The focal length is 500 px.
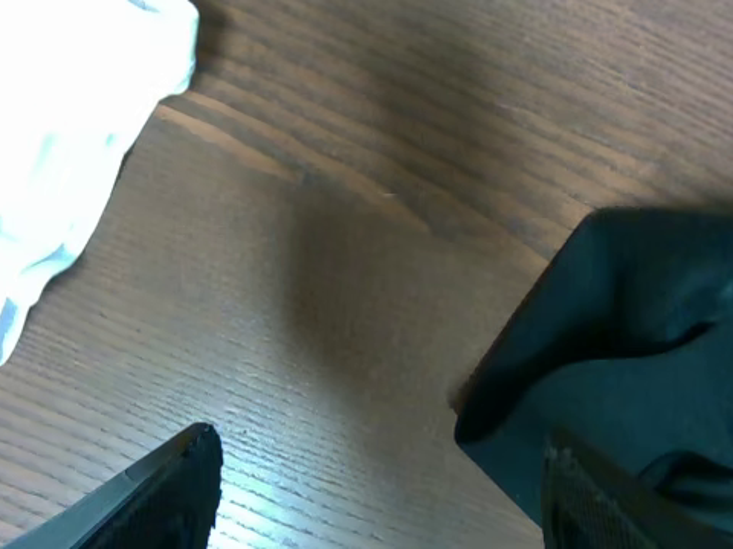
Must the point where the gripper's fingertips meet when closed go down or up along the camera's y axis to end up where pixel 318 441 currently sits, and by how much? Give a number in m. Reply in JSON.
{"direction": "down", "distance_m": 0.034}

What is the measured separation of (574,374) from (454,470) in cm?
6.5

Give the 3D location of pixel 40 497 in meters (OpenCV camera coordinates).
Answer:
(-0.124, 0.085, 0.189)

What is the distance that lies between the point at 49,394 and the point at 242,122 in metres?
0.133

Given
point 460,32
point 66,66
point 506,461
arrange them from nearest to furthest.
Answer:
point 66,66 < point 506,461 < point 460,32

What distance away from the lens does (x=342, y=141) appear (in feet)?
0.708

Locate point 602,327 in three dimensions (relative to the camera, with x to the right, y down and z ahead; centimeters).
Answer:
(10.2, 2.3, 21.2)

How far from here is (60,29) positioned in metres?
0.172

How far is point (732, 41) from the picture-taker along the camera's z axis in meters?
0.241

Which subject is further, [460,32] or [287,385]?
[460,32]

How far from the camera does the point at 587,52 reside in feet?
0.762

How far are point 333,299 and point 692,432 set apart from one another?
0.162 m

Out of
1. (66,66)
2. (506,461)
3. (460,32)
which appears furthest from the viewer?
(460,32)

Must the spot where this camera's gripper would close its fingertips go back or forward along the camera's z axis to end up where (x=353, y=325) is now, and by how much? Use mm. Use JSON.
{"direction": "forward", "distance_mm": 112}

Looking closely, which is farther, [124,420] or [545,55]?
[545,55]

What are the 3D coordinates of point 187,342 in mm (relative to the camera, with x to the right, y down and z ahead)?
(-72, 27, 200)

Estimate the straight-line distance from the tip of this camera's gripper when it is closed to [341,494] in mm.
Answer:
118

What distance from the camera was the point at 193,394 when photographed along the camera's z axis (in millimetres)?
198

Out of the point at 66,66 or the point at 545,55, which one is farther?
the point at 545,55

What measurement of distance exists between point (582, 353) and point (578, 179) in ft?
0.258

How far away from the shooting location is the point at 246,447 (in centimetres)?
19.8

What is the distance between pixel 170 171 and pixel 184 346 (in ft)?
0.239

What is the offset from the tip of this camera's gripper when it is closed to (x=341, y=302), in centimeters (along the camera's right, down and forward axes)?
(-1.1, -2.2, 11.3)

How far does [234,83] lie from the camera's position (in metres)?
0.214

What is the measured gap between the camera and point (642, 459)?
0.207 meters

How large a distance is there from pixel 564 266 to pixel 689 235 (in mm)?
56

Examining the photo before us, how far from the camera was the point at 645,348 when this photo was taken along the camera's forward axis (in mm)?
211
